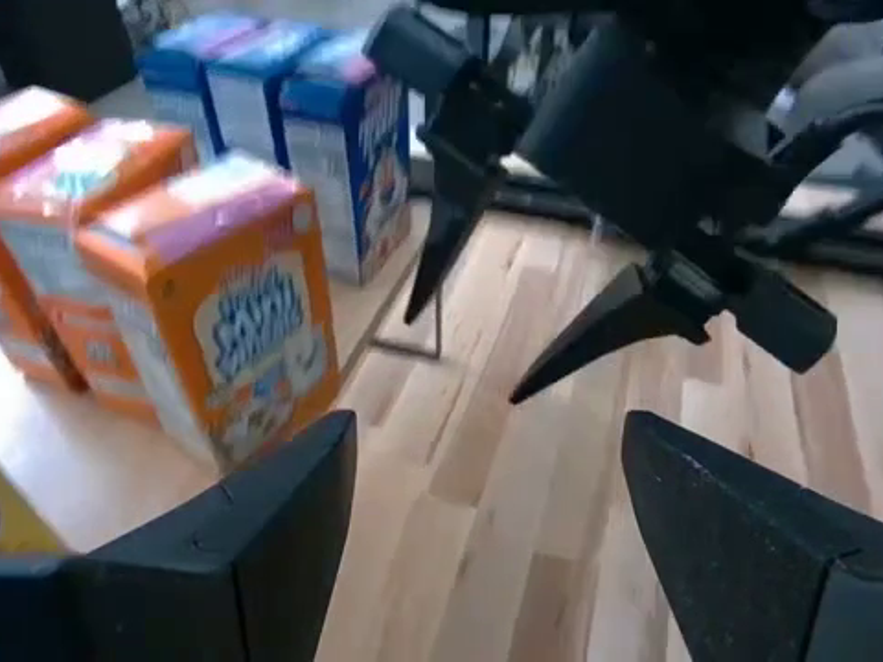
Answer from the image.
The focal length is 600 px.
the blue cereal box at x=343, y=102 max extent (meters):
0.135
